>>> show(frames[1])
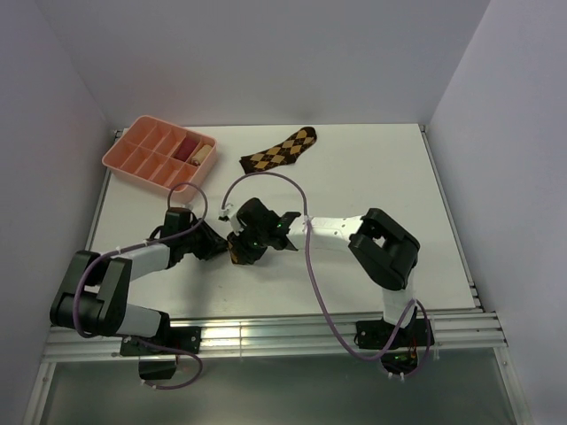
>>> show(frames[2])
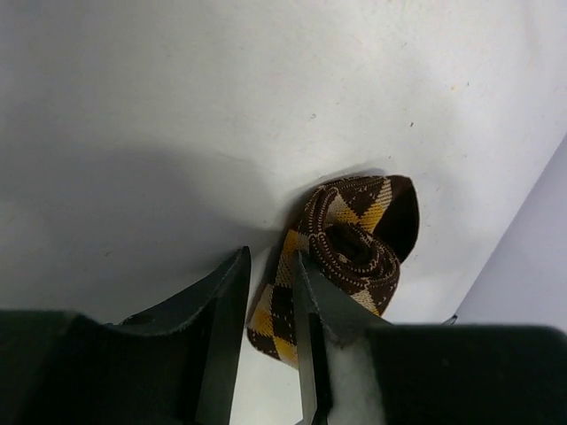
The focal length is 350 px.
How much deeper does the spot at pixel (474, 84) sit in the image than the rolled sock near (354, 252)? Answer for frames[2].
Roughly 86 millimetres
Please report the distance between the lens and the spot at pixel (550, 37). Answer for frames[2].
Roughly 294 millimetres
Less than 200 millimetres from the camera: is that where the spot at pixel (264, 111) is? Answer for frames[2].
Yes
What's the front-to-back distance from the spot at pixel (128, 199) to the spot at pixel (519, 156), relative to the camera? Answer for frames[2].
Roughly 331 millimetres
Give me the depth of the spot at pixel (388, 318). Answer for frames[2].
Roughly 369 millimetres
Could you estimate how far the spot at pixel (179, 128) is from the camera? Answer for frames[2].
Roughly 102 millimetres
